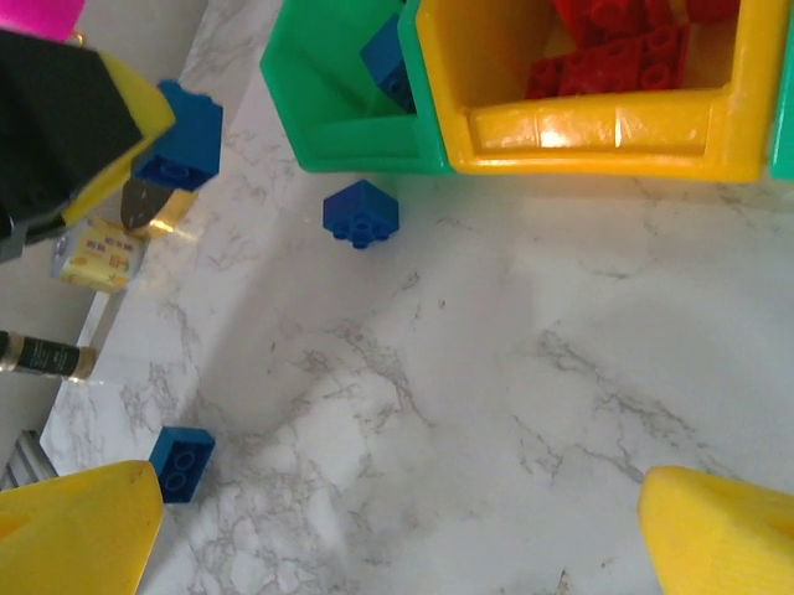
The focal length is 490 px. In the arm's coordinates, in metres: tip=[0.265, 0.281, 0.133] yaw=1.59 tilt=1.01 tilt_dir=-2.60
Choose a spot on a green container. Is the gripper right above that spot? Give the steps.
Green container: pixel (343, 124)
Spot straight below the gripper: (602, 497)
Offset right in the picture ≈ -0.092 m
Offset up in the picture ≈ 0.189 m
Picture right, in the arm's axes = (cos(yaw), sin(yaw)) = (cos(1.59), sin(1.59)) = (-0.019, 1.000)
Picture up, in the arm's axes = (-sin(yaw), cos(yaw)) = (-1.000, -0.019)
Move = offset right × picture right + offset up × picture up = -0.092 × (-0.019, 1.000) + 0.189 × (-1.000, -0.019) = (-0.187, -0.096) m
Goal = tip + move = (0.265, 0.281) + (-0.187, -0.096) = (0.078, 0.185) m
Length of the move = √((-0.187)² + (-0.096)²) = 0.210 m
Lined up (within 0.02 m)? 0.210 ≥ 0.02, so no
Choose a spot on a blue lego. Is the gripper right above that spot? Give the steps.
Blue lego: pixel (362, 216)
Spot straight below the gripper: (602, 497)
Offset right in the picture ≈ -0.096 m
Offset up in the picture ≈ 0.143 m
Picture right, in the arm's axes = (cos(yaw), sin(yaw)) = (cos(1.59), sin(1.59)) = (-0.019, 1.000)
Picture up, in the arm's axes = (-sin(yaw), cos(yaw)) = (-1.000, -0.019)
Move = offset right × picture right + offset up × picture up = -0.096 × (-0.019, 1.000) + 0.143 × (-1.000, -0.019) = (-0.141, -0.099) m
Goal = tip + move = (0.265, 0.281) + (-0.141, -0.099) = (0.124, 0.182) m
Length of the move = √((-0.141)² + (-0.099)²) = 0.172 m
Lined up (within 0.02 m)? 0.172 ≥ 0.02, so no
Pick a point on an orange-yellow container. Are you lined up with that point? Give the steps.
Orange-yellow container: pixel (701, 130)
Spot straight below the gripper: (602, 497)
Offset right in the picture ≈ 0.061 m
Offset up in the picture ≈ 0.105 m
Picture right, in the arm's axes = (cos(yaw), sin(yaw)) = (cos(1.59), sin(1.59)) = (-0.019, 1.000)
Picture up, in the arm's axes = (-sin(yaw), cos(yaw)) = (-1.000, -0.019)
Move = offset right × picture right + offset up × picture up = 0.061 × (-0.019, 1.000) + 0.105 × (-1.000, -0.019) = (-0.106, 0.059) m
Goal = tip + move = (0.265, 0.281) + (-0.106, 0.059) = (0.159, 0.340) m
Length of the move = √((-0.106)² + 0.059²) = 0.121 m
Lined up (within 0.02 m)? 0.121 ≥ 0.02, so no
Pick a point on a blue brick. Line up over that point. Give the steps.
Blue brick: pixel (182, 160)
Spot straight below the gripper: (602, 497)
Offset right in the picture ≈ -0.128 m
Offset up in the picture ≈ 0.142 m
Picture right, in the arm's axes = (cos(yaw), sin(yaw)) = (cos(1.59), sin(1.59)) = (-0.019, 1.000)
Picture up, in the arm's axes = (-sin(yaw), cos(yaw)) = (-1.000, -0.019)
Move = offset right × picture right + offset up × picture up = -0.128 × (-0.019, 1.000) + 0.142 × (-1.000, -0.019) = (-0.140, -0.131) m
Goal = tip + move = (0.265, 0.281) + (-0.140, -0.131) = (0.125, 0.150) m
Length of the move = √((-0.140)² + (-0.131)²) = 0.192 m
Lined up before moving (within 0.02 m)? 0.192 ≥ 0.02, so no
